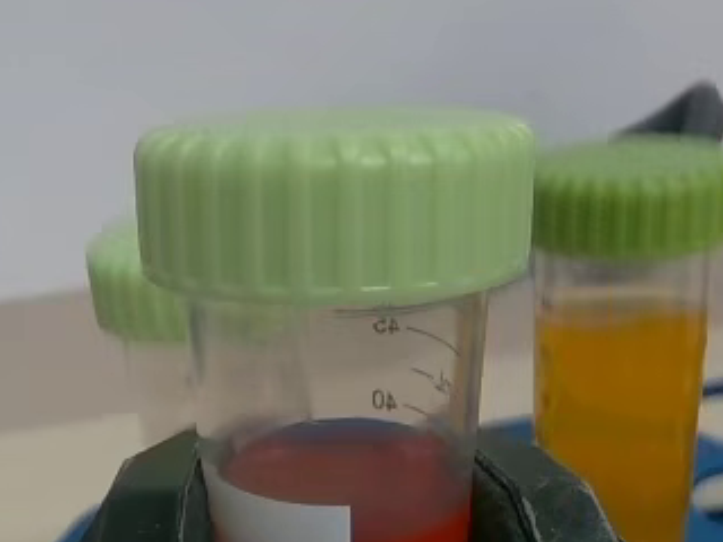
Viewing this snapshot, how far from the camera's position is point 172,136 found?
7.8cm

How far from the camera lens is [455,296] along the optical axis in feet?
0.253

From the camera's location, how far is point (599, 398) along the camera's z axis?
0.155 m

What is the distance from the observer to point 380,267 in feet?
0.240

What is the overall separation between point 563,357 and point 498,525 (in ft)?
0.266

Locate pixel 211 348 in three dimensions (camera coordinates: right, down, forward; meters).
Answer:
(-0.014, 0.007, 0.080)

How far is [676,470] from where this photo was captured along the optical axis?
0.160 metres

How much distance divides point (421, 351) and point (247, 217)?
19 millimetres

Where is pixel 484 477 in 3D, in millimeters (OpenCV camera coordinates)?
(11, 20, 84)

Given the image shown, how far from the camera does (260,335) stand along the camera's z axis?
7.7 centimetres

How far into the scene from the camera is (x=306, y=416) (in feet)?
0.252

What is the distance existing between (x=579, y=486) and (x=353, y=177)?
3.6 centimetres

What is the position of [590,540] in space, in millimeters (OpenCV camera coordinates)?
(19, 22, 74)

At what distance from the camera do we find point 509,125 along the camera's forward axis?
81 mm

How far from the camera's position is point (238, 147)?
7.3 centimetres

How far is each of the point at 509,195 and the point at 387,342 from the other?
16 millimetres
